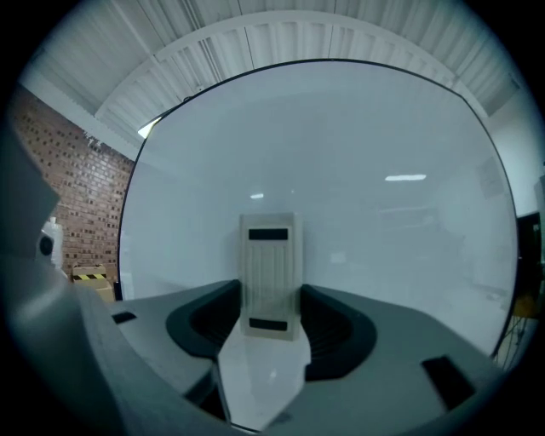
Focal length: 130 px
Measured in 3D, the distance from point (288, 216) to the eraser at (271, 277) is 4.8 cm.
In this image, the depth of the eraser at (271, 277) is roughly 9.1 cm.
Of the pair point (363, 108) and point (288, 216), the one farther out is point (363, 108).
The range from the camera to point (261, 272) is 9.3 cm.
Along the camera's viewing axis, point (278, 318) is 8.7 cm out.
From point (261, 228) to point (363, 108) it is 24.9 cm.
